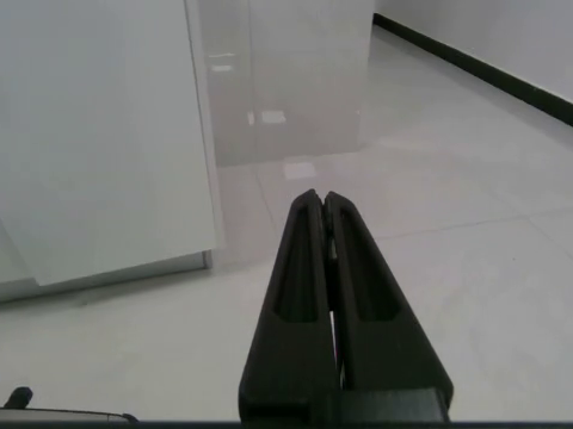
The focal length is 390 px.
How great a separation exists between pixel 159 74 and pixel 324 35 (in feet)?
2.285

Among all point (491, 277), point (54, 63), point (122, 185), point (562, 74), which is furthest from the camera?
point (562, 74)

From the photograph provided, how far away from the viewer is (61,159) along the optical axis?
0.684 m

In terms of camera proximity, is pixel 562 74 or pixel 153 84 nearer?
pixel 153 84

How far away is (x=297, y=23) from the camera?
1.131m

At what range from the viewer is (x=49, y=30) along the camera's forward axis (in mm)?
572

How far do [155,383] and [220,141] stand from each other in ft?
2.626

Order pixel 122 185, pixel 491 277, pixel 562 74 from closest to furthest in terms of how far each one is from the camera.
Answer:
pixel 122 185 < pixel 491 277 < pixel 562 74

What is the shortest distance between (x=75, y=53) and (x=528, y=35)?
1.734 metres

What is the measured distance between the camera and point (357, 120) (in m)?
1.389

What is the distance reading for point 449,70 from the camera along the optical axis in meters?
1.795

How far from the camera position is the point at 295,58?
119.6 centimetres

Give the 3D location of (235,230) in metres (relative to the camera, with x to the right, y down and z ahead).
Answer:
(-0.130, 0.044, 1.025)

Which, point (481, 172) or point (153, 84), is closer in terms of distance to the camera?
point (153, 84)

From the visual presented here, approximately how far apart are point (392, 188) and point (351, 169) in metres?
0.145

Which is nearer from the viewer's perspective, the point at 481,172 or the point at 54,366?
the point at 54,366

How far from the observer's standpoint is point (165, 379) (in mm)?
741

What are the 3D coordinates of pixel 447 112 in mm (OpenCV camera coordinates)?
(617, -390, 1492)

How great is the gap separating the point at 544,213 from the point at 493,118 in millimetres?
544

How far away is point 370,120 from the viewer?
1.443 metres

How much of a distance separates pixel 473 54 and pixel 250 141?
129.4 cm

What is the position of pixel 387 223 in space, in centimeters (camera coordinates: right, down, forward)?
(27.2, 2.6, 105.1)

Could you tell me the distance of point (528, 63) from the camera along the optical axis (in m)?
1.636
